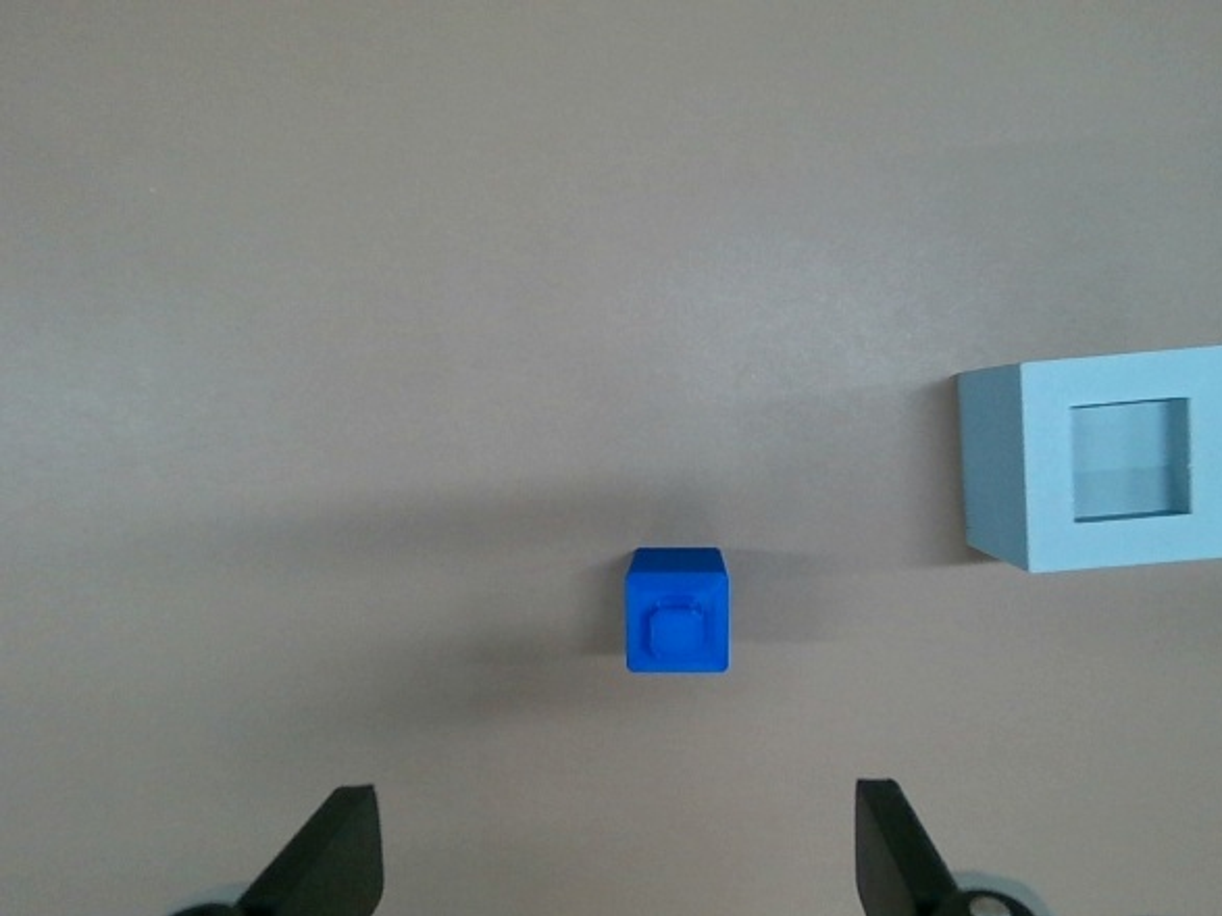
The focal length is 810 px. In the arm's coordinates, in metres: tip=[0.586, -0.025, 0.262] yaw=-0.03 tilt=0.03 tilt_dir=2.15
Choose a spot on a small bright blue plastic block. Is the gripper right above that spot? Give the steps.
Small bright blue plastic block: pixel (677, 588)
Spot straight below the gripper: (665, 574)
Offset right in the image ~ 0.006 m
Offset up in the image ~ -0.005 m
Image right, in the arm's axes = (cos(yaw), sin(yaw)) = (cos(-0.03), sin(-0.03)) = (1.000, -0.030)
Image up, in the arm's axes = (-sin(yaw), cos(yaw)) = (0.030, 1.000)
Move = offset right * image right + offset up * image up = 0.006 * (1.000, -0.030) + (-0.005) * (0.030, 1.000) = (0.006, -0.005) m
Goal = tip + move = (0.586, -0.025) + (0.006, -0.005) = (0.592, -0.030) m
Length of the move = sqrt(0.006**2 + (-0.005)**2) = 0.008 m
Lined up (within 0.02 m)? 0.008 < 0.02, so yes
